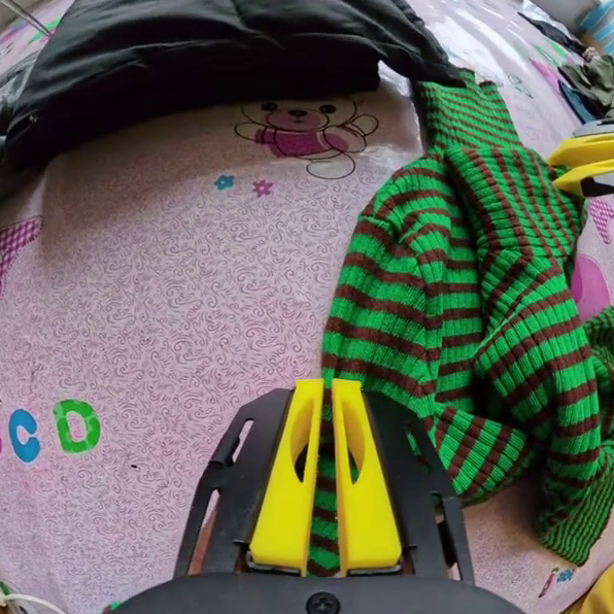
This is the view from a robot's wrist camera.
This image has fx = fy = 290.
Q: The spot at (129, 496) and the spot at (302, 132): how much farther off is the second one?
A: 0.077 m
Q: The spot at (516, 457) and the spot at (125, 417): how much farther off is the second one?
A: 0.028 m
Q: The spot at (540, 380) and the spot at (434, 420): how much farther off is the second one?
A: 0.035 m
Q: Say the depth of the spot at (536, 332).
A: 0.143 m
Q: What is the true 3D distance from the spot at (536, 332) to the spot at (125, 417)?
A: 0.272 m
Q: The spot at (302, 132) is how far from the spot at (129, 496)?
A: 0.310 m
